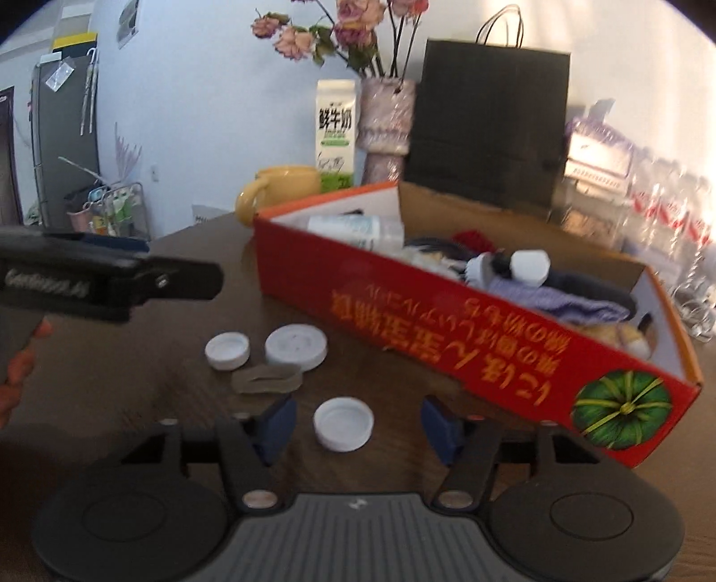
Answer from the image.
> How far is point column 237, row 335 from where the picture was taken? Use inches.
8.7 in.
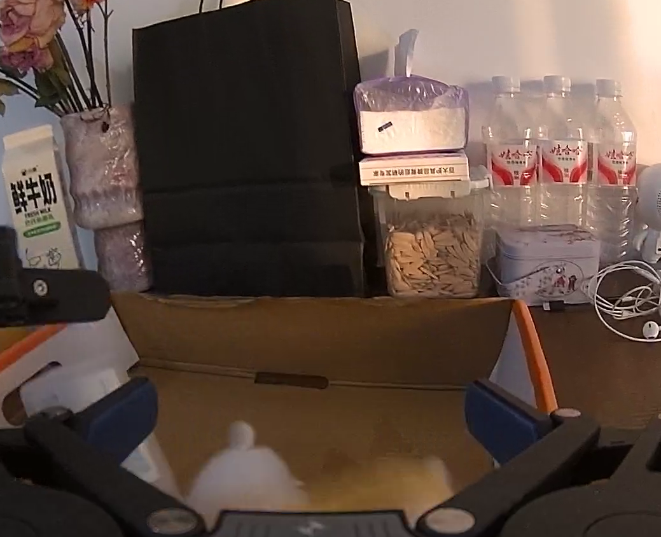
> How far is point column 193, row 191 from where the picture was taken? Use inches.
20.1 in.
